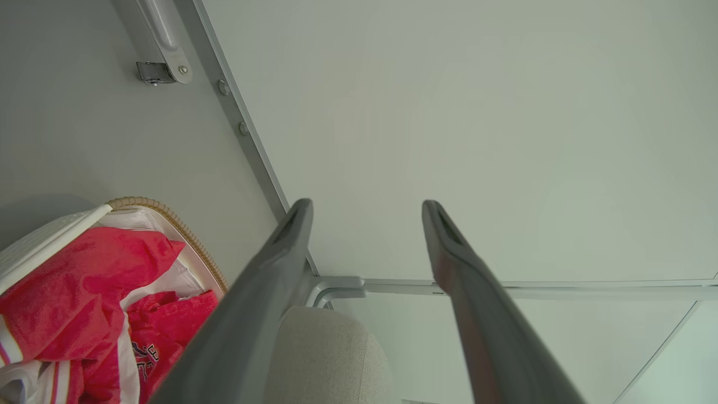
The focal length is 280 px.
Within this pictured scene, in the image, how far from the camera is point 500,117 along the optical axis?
532 mm

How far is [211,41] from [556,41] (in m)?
0.641

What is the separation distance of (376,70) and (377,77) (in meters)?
0.012

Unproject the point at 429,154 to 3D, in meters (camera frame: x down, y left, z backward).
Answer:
(-0.089, -0.154, -0.609)

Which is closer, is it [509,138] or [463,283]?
[463,283]

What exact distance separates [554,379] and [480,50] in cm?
53.7

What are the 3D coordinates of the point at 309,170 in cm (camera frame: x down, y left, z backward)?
(-6.0, 12.8, -69.6)

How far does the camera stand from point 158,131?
50.0cm

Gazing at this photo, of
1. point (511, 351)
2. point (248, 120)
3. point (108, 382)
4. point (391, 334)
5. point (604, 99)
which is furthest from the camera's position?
point (391, 334)

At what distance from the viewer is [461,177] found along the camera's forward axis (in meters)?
0.630

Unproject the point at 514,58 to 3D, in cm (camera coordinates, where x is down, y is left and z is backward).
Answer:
(-23.5, -26.5, -46.7)

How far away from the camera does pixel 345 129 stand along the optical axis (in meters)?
0.612

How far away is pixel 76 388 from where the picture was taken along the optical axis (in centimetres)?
23.8

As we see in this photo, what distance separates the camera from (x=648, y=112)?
46.5cm

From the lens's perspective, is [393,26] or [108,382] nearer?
[108,382]

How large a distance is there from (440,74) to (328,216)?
0.463m

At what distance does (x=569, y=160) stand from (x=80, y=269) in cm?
76.8

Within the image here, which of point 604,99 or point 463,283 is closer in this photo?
point 463,283

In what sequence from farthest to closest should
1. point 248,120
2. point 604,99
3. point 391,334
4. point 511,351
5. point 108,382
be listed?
1. point 391,334
2. point 248,120
3. point 604,99
4. point 108,382
5. point 511,351

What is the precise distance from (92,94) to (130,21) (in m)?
0.158

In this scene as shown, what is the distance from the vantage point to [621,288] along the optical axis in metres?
0.735

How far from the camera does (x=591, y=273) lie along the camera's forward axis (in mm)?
727

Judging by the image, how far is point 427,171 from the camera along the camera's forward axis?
63.8 cm
